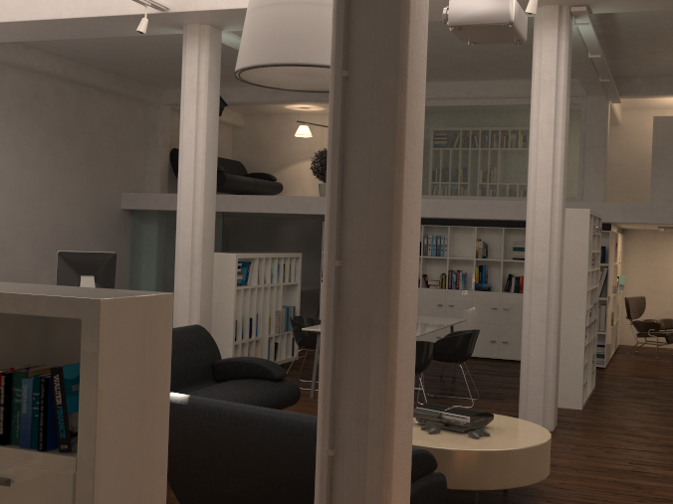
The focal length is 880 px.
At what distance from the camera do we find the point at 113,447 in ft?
12.0

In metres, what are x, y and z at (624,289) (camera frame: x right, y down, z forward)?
(6.53, 0.86, 19.79)

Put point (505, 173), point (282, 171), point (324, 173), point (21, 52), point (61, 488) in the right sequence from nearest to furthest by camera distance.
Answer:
point (61, 488) < point (21, 52) < point (505, 173) < point (324, 173) < point (282, 171)

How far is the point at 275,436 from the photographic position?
5242mm

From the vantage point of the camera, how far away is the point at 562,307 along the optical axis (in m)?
11.9

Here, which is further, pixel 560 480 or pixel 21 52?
pixel 21 52

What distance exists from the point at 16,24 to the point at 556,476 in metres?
9.37

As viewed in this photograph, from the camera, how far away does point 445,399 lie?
12.2 meters

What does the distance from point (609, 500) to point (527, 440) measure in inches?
41.2

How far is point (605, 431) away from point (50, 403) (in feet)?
26.8

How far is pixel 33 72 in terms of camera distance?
1622 centimetres

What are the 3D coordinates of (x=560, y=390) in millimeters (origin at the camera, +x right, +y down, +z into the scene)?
(3026, 1873, 11869)

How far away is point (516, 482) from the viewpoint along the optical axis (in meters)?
6.99

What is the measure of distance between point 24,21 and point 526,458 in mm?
9069

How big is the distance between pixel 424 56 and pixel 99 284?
10.4 meters

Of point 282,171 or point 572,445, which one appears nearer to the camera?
point 572,445

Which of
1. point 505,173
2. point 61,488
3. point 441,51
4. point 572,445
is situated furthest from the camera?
point 505,173

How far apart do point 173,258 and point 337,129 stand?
14.9 meters

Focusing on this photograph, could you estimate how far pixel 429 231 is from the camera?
1724cm

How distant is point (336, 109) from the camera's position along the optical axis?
175 inches

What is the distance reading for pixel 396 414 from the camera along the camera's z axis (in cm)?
440

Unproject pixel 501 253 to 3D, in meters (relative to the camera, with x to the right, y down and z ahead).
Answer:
(3.14, 0.04, 16.74)

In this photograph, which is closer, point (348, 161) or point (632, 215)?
point (348, 161)
